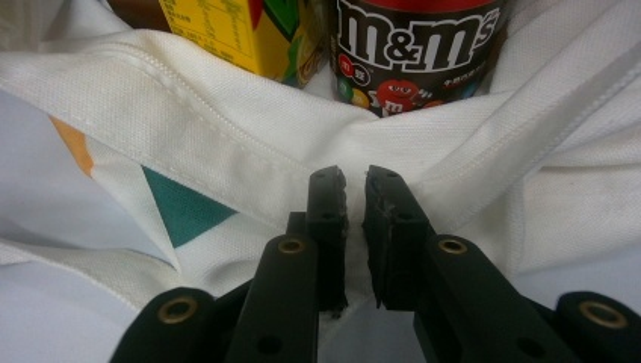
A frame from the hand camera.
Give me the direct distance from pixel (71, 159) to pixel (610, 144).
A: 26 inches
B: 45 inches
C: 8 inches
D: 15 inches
C
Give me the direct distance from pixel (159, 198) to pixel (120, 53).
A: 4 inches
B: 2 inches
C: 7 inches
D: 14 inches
B
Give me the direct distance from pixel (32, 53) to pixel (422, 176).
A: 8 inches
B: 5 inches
B
